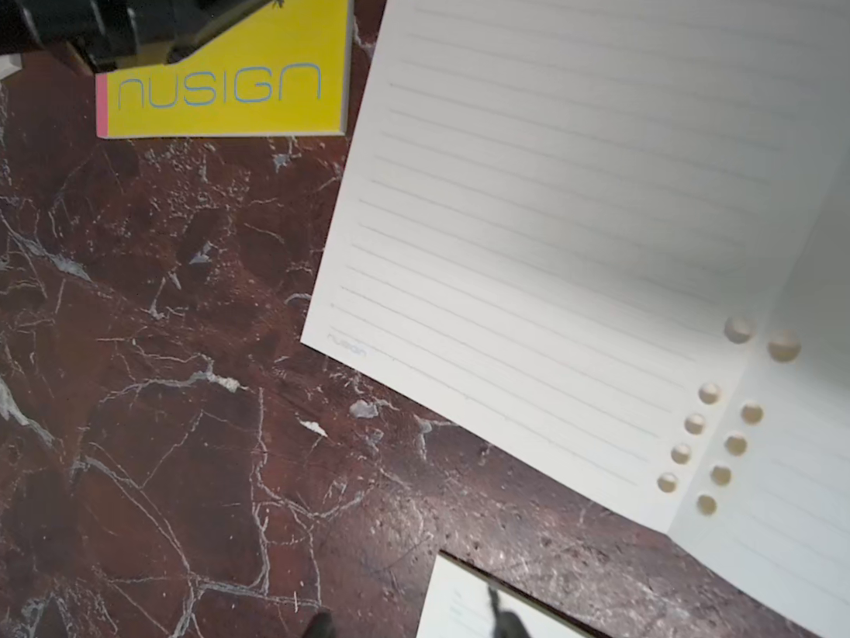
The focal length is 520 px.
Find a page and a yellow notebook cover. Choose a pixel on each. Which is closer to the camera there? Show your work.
Page: at (637, 45), depth ≈ 15.4 cm
Yellow notebook cover: at (265, 81), depth ≈ 21.7 cm
Depths: 15.4 < 21.7
Closer to the camera: page
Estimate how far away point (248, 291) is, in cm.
23.5
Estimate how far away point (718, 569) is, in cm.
15.5
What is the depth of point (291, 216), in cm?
22.1
